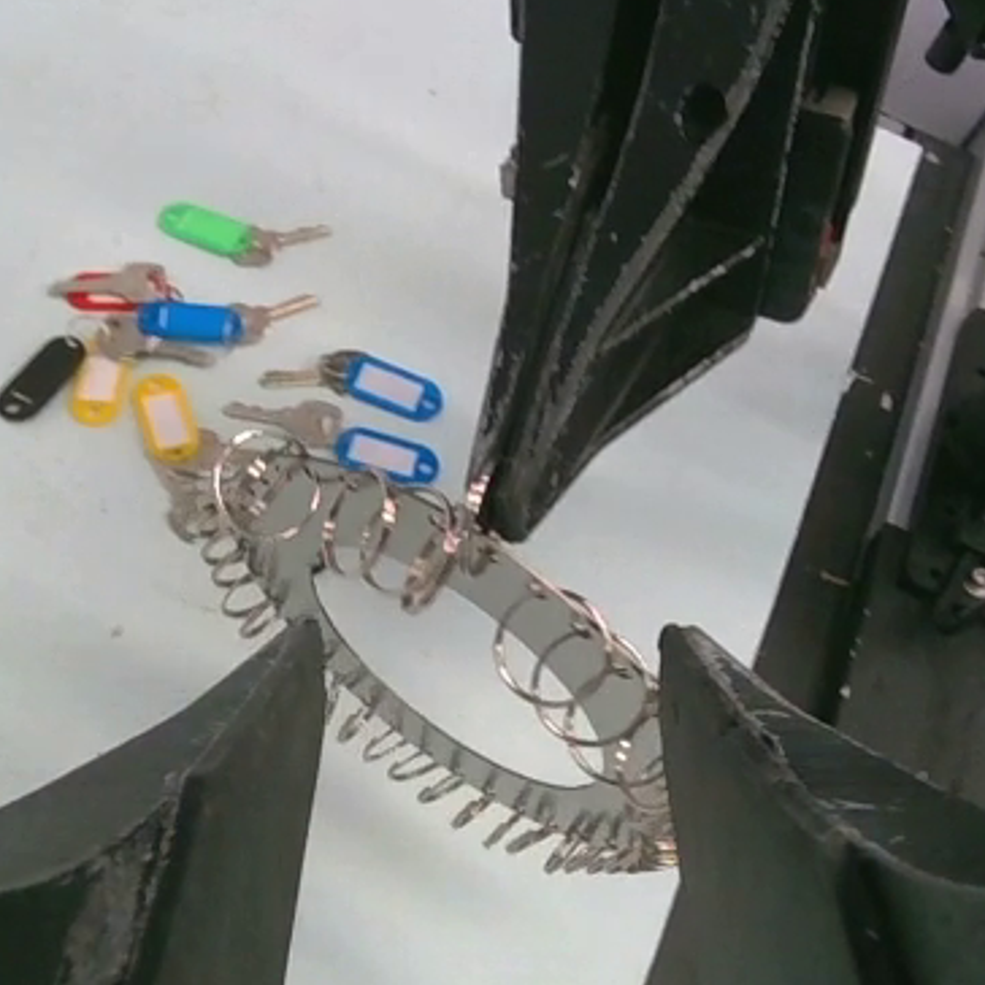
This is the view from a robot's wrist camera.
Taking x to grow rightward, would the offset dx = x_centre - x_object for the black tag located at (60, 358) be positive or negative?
positive
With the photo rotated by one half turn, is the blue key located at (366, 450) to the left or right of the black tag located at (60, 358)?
left
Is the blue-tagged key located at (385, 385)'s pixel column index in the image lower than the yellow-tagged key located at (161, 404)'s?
no
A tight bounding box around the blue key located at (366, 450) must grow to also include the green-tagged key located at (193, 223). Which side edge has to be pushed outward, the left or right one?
left
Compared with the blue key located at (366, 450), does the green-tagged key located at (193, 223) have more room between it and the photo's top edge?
no
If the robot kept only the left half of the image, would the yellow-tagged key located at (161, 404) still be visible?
yes
